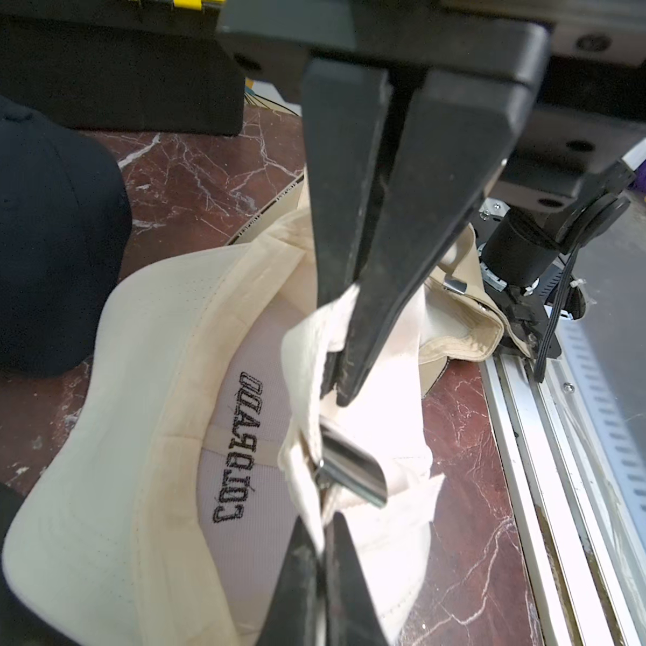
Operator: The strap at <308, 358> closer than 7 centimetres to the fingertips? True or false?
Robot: true
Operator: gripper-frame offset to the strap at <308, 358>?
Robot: left by 0.3 centimetres / up by 4.2 centimetres / forward by 1.0 centimetres
